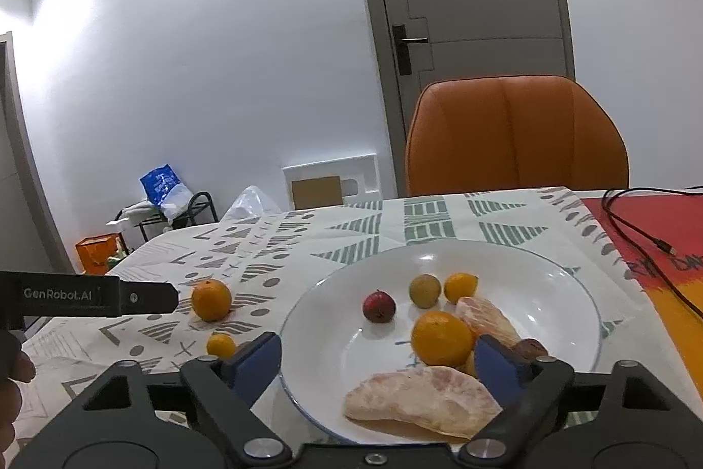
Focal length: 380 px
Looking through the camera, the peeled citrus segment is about 19 cm away.
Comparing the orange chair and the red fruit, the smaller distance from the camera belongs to the red fruit.
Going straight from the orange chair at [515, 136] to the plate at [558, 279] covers 58 cm.
